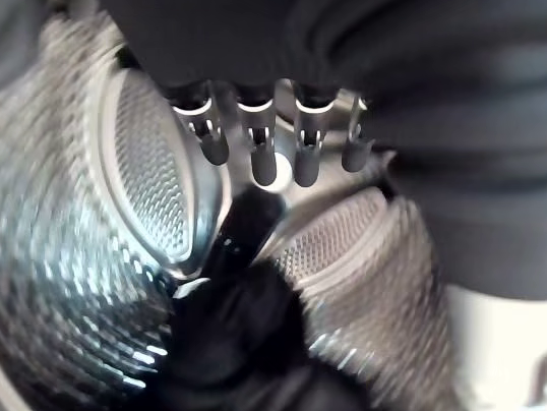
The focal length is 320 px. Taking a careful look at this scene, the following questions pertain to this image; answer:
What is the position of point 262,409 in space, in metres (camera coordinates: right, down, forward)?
(-0.003, 0.062, 0.092)

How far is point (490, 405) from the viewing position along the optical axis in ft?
0.302

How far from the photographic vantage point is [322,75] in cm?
7.4

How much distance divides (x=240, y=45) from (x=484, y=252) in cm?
6.8

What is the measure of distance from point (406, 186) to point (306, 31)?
0.125 feet

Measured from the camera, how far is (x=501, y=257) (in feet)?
0.203

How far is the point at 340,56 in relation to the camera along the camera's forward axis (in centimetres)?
6.3

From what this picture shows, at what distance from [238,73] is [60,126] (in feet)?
0.205

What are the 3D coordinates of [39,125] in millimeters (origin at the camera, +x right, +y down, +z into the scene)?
(-68, -23, 98)

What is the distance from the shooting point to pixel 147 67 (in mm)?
82

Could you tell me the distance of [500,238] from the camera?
59 millimetres

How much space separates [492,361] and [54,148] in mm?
145

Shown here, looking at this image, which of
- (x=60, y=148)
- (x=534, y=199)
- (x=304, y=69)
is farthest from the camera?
(x=60, y=148)

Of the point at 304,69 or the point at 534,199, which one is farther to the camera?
the point at 304,69

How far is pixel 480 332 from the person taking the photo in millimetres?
80

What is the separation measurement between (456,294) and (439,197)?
0.035 metres

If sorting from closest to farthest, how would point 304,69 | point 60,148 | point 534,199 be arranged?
point 534,199 → point 304,69 → point 60,148

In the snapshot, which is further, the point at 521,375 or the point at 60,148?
the point at 60,148

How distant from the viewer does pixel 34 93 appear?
0.424 ft

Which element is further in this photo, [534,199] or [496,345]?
[496,345]

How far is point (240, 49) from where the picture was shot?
0.073m

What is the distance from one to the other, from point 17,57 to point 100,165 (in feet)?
0.124

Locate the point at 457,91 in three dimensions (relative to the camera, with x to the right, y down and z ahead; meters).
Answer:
(0.027, -0.017, 0.047)
